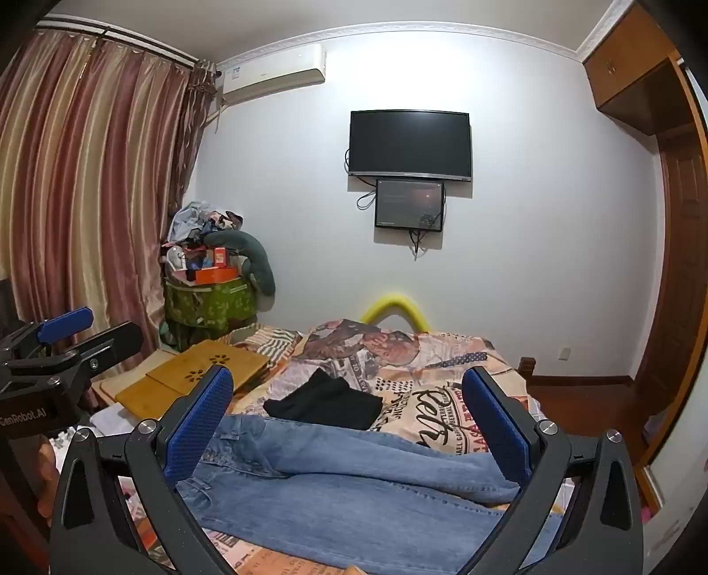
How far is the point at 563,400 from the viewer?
1.32 meters

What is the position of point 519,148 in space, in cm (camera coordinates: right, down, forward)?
(108.3, -90.0, 127.5)

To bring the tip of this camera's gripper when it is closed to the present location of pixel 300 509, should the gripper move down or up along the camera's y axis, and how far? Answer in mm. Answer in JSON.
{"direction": "down", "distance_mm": 267}

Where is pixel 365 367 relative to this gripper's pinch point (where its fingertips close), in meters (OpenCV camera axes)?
(0.064, 0.204, 0.739)

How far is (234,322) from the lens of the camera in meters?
1.71

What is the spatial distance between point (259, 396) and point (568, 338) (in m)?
1.94

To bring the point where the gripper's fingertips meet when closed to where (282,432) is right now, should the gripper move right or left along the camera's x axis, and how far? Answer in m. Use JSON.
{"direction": "left", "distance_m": 0.138}

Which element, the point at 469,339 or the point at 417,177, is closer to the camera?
the point at 469,339

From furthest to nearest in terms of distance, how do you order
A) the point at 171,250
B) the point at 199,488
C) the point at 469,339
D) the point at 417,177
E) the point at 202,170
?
1. the point at 202,170
2. the point at 171,250
3. the point at 417,177
4. the point at 469,339
5. the point at 199,488

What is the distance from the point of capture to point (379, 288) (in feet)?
5.71

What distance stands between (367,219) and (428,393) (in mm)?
1239

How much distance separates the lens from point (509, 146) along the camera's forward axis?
1.29 m

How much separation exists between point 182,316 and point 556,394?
2682 millimetres

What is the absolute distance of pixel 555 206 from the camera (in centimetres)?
128.6

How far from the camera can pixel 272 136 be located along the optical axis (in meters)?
1.72

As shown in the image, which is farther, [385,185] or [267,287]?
[267,287]

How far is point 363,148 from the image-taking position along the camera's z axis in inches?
59.12

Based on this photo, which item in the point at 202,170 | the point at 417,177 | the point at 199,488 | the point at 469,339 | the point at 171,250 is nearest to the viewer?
the point at 199,488

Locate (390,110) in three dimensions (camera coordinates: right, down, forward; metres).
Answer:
(0.272, -1.126, 1.398)

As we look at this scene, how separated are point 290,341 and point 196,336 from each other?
3.336ft

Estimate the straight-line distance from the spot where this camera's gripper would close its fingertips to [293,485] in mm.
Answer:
365

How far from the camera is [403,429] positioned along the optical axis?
1.687ft

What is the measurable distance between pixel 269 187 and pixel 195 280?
0.83 m

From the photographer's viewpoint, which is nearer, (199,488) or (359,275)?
(199,488)

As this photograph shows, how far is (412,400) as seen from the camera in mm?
660

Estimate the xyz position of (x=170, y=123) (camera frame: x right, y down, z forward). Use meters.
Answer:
(-1.368, -1.330, 1.501)

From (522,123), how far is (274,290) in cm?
206.6
